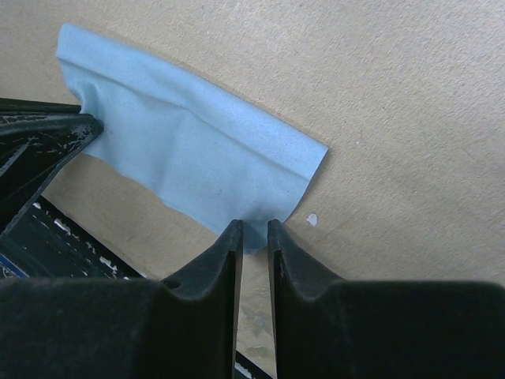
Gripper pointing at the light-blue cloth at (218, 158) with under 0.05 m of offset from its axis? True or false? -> True
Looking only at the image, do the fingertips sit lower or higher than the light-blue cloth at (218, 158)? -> Lower
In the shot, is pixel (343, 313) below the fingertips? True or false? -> True
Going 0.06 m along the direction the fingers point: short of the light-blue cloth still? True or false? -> False
